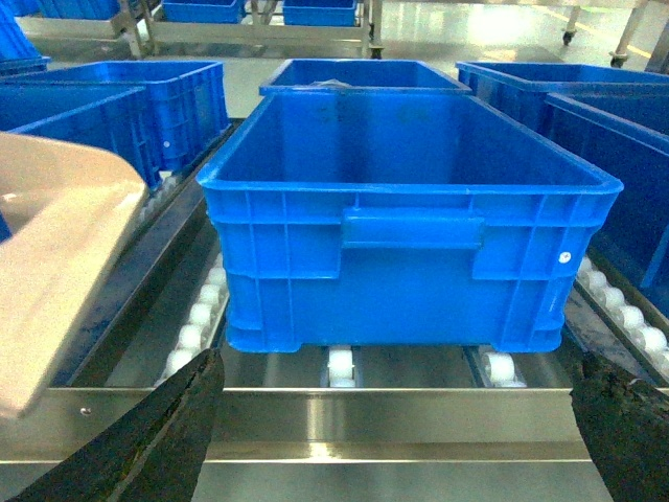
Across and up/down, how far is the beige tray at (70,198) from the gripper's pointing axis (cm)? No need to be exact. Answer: 21 cm left and 4 cm down
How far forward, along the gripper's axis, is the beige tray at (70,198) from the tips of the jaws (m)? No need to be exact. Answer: 0.20 m
